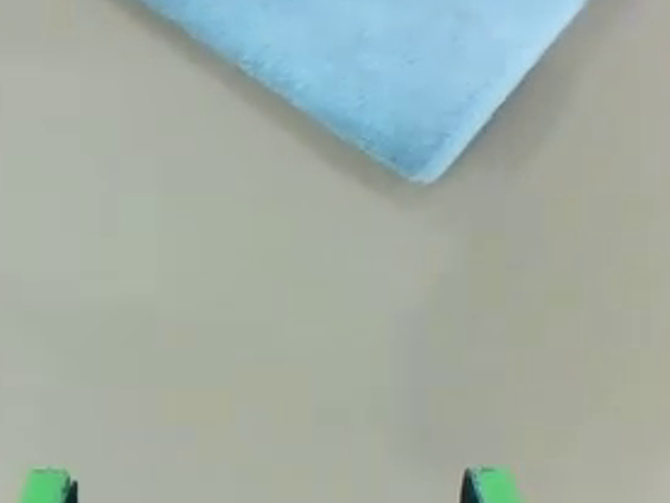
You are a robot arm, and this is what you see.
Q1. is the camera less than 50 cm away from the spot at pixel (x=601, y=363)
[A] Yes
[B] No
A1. A

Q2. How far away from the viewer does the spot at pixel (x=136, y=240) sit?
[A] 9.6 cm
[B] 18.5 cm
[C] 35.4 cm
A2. C

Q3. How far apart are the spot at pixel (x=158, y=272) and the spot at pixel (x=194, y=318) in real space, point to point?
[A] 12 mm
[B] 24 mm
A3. B

